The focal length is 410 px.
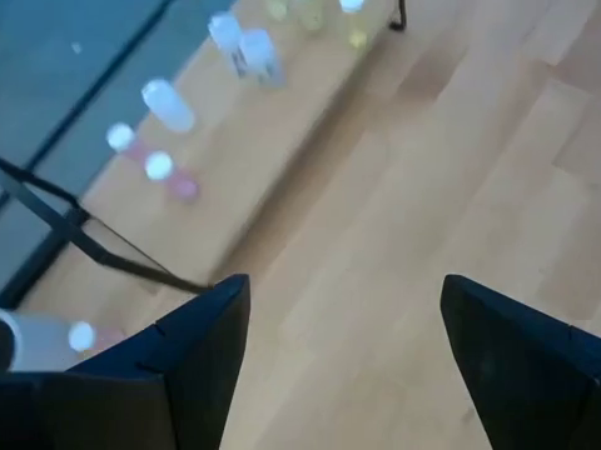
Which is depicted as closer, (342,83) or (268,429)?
(268,429)

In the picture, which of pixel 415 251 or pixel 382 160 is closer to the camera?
pixel 415 251

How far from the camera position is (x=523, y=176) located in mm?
413

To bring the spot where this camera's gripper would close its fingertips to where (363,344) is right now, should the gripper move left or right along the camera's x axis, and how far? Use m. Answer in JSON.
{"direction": "right", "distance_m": 0.050}

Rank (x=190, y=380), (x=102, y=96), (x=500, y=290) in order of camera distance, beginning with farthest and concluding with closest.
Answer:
(x=102, y=96)
(x=500, y=290)
(x=190, y=380)

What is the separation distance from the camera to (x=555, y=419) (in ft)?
0.210

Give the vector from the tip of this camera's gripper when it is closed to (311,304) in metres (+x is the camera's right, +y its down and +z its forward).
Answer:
(-0.001, 0.062, 0.311)

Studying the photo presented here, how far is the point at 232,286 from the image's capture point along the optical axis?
0.320 ft

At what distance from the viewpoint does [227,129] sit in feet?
1.519

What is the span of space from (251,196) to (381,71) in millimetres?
229

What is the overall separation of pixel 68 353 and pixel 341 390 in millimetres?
303

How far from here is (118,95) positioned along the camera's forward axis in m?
1.801

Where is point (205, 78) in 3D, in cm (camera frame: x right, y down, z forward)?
(-11.5, -17.9, 49.4)

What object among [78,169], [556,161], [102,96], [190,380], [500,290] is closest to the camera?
[190,380]

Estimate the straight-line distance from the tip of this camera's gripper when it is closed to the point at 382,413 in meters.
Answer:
0.309

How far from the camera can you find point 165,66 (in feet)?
5.884

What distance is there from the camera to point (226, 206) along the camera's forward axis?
1.414ft

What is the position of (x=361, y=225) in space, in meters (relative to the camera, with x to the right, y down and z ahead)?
(0.066, 0.001, 0.436)

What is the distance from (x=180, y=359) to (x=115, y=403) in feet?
0.058

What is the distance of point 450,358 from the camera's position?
0.372 m

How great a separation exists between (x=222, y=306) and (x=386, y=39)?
51.0 cm

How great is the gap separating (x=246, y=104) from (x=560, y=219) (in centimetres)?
35.3

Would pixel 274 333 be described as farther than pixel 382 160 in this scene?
No

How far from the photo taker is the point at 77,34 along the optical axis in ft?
6.599

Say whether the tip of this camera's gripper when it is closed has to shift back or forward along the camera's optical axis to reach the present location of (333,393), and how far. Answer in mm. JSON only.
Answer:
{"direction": "forward", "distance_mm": 276}

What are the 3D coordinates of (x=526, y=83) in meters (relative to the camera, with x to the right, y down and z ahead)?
(0.253, -0.159, 0.447)

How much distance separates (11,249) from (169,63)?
101.8 cm
